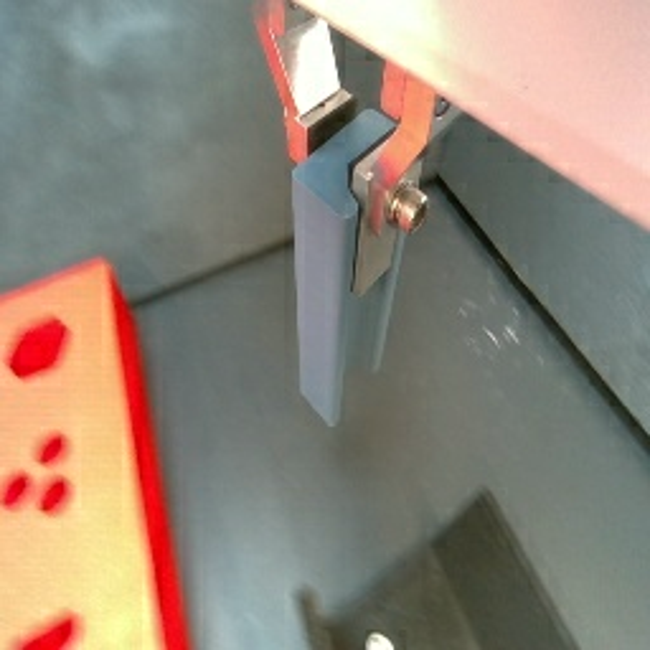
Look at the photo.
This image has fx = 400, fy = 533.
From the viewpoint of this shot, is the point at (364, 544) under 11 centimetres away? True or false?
false
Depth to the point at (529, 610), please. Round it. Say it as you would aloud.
eighteen centimetres
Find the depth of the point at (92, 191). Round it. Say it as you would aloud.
twenty-nine centimetres
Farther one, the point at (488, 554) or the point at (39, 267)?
the point at (39, 267)
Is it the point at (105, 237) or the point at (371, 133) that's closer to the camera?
the point at (371, 133)
